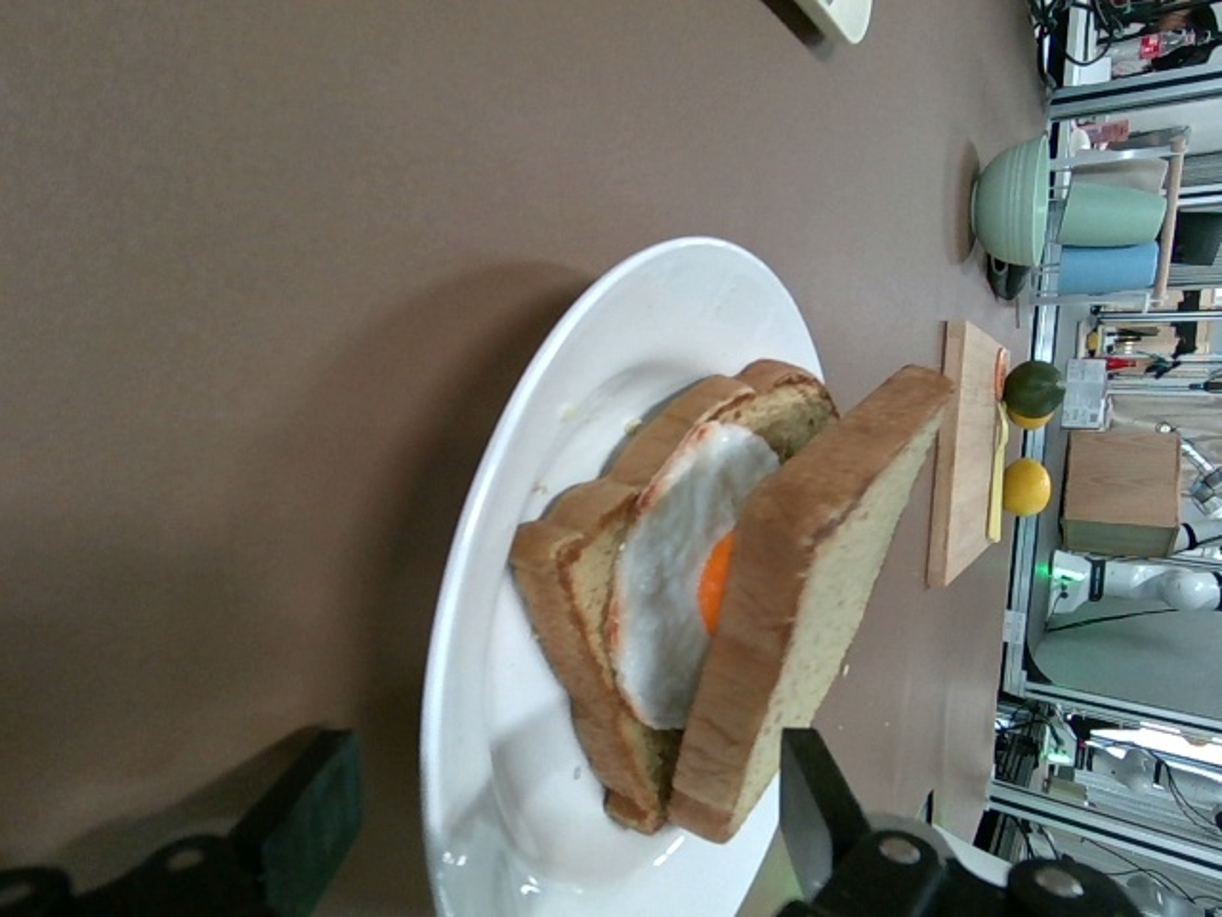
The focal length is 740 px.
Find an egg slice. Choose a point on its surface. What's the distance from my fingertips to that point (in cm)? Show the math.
Where the fingertips would meet: at (570, 746), depth ≈ 16.4 cm
Egg slice: at (673, 564), depth ≈ 19.6 cm
Ahead = object depth − fingertip depth = 19.6 − 16.4 = 3.2 cm
Right of the fingertips ≈ 2.5 cm
Down from the fingertips ≈ -3.7 cm
Straight-line distance = √(ahead² + right² + down²) = √(3.2² + 2.5² + (-3.7)²) = 5.5 cm
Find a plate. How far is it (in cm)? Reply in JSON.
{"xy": [520, 835], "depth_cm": 18.2}
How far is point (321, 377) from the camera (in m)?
0.141
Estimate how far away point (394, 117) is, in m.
0.150
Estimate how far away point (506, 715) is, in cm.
17.9
